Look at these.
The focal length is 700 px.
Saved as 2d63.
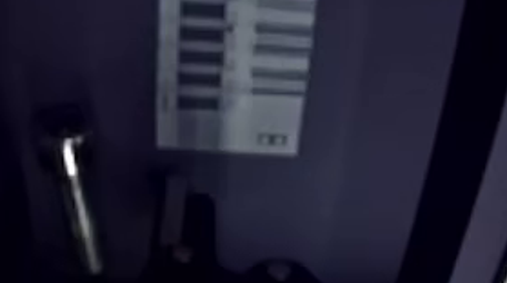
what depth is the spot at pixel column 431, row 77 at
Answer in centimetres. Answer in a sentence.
Relative to the camera, the spot at pixel column 431, row 77 sits at a depth of 16.7 cm.

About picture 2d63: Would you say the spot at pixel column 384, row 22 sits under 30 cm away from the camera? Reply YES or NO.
YES

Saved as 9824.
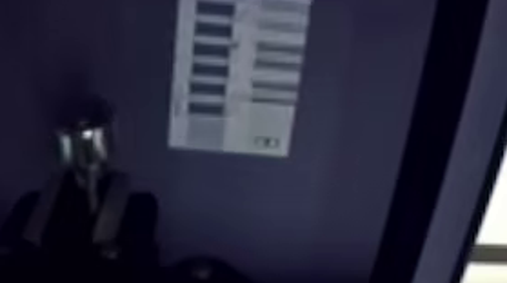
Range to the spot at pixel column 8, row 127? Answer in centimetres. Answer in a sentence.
The z-distance from the camera to the spot at pixel column 8, row 127 is 20.3 cm.

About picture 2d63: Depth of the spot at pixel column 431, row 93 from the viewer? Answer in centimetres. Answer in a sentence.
The distance from the camera to the spot at pixel column 431, row 93 is 17.0 cm.

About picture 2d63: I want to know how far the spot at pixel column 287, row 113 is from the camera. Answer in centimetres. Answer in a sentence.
The z-distance from the camera to the spot at pixel column 287, row 113 is 17.2 cm.

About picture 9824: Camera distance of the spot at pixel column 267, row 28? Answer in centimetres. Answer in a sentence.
The distance between the lens and the spot at pixel column 267, row 28 is 19.0 cm.

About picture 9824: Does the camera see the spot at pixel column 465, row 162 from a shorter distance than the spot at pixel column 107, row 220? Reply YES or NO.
NO

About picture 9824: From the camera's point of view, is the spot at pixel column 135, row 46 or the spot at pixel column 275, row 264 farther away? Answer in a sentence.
As for the spot at pixel column 275, row 264 and the spot at pixel column 135, row 46, the farther away is the spot at pixel column 275, row 264.

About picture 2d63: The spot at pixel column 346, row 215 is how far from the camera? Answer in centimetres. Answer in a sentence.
In camera coordinates, the spot at pixel column 346, row 215 has a depth of 18.9 cm.

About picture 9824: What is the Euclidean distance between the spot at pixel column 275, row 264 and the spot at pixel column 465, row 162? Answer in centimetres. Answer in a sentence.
distance from the spot at pixel column 275, row 264 to the spot at pixel column 465, row 162 is roughly 7.5 cm

